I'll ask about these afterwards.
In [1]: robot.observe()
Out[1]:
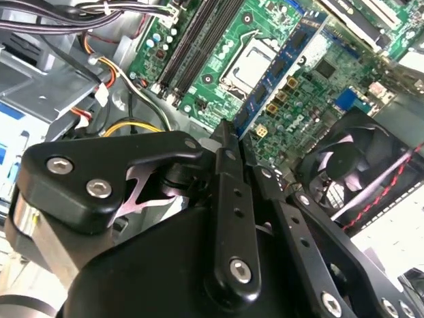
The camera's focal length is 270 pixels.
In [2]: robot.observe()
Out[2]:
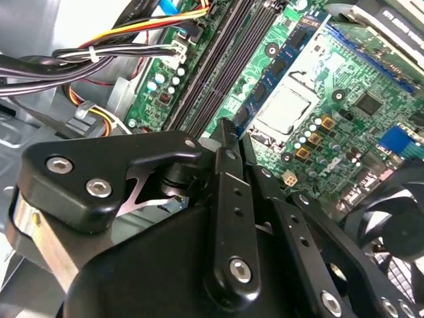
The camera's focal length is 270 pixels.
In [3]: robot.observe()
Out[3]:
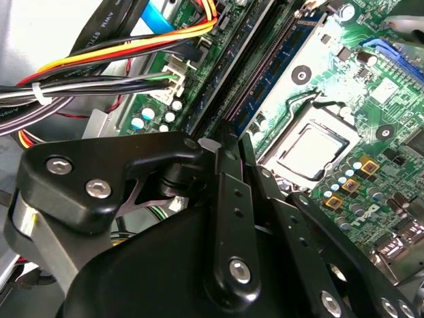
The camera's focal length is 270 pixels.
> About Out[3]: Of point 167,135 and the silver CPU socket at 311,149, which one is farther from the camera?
silver CPU socket at 311,149
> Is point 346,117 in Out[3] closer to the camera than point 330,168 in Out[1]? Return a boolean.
True
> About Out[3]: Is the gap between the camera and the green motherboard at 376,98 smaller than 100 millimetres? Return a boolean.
False
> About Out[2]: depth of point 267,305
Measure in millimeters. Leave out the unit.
68
